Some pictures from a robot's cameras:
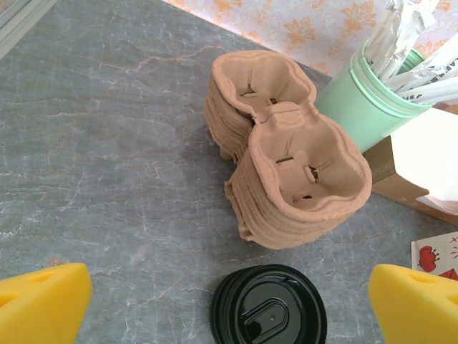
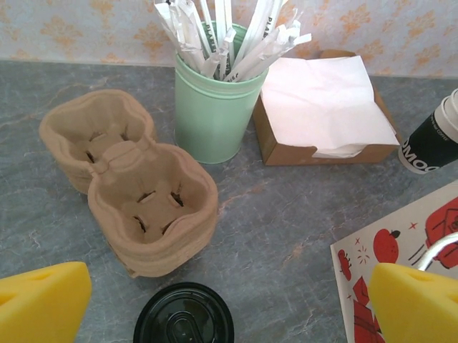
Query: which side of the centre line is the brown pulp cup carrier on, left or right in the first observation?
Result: right
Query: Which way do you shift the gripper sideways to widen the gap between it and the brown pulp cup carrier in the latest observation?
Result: right
